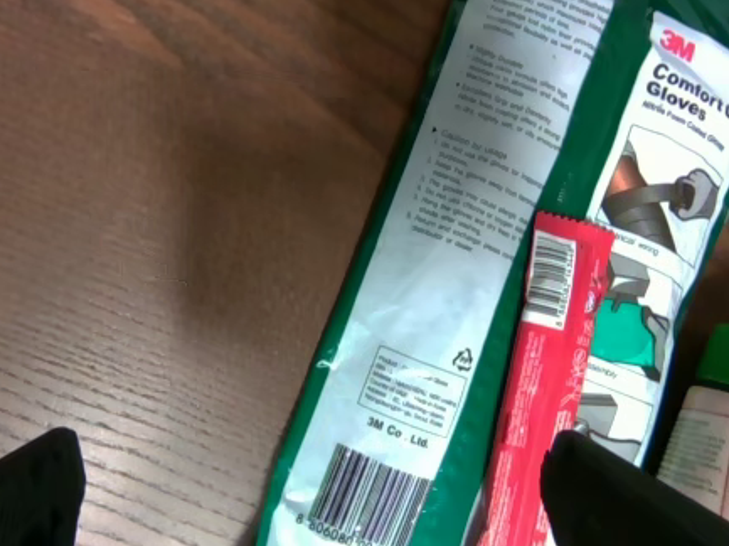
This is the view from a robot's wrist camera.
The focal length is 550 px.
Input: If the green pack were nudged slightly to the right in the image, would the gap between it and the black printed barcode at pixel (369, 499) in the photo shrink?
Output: no
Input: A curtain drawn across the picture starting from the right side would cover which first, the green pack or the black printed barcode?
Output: the green pack
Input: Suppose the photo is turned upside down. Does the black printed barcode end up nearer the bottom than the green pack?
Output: no
